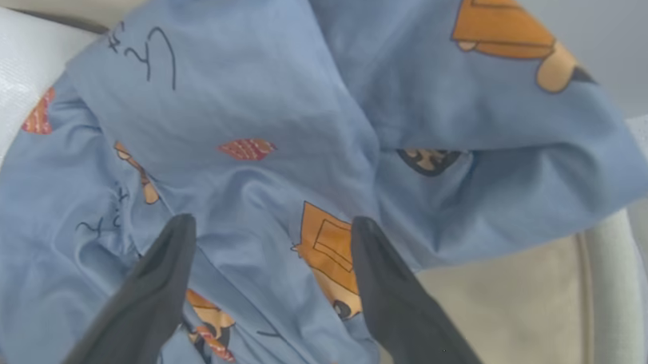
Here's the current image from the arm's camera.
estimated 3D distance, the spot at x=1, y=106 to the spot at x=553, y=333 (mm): 232
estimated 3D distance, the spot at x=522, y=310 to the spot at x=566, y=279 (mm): 19
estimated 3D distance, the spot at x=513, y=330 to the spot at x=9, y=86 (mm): 226
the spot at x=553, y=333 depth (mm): 125
